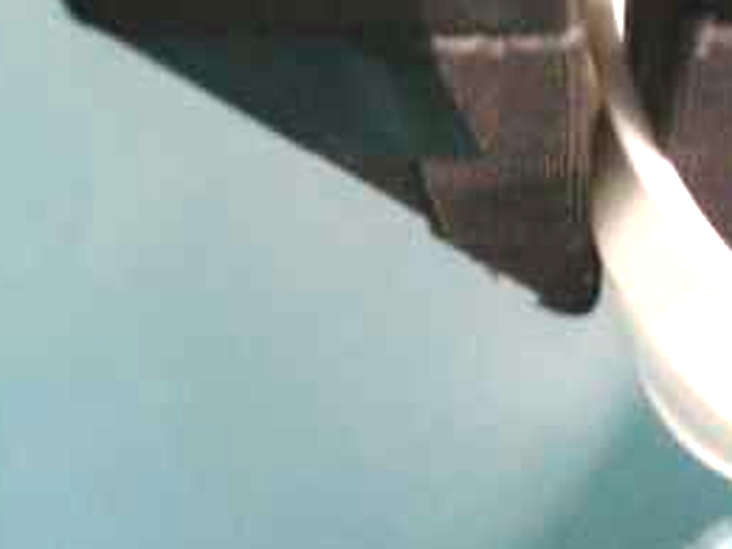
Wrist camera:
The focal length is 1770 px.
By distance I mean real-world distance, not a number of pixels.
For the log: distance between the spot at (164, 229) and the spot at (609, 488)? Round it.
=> 6cm
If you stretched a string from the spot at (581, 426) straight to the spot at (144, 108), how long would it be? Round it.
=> 7cm
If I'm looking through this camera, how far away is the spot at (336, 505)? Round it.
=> 21cm
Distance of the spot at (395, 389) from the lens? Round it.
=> 22cm
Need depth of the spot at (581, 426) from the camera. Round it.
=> 21cm
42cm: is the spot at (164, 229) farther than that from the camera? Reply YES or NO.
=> NO
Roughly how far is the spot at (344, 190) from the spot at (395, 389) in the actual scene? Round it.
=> 3cm
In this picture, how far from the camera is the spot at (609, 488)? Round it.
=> 21cm
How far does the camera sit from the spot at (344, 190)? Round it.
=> 23cm
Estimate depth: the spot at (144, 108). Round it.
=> 23cm
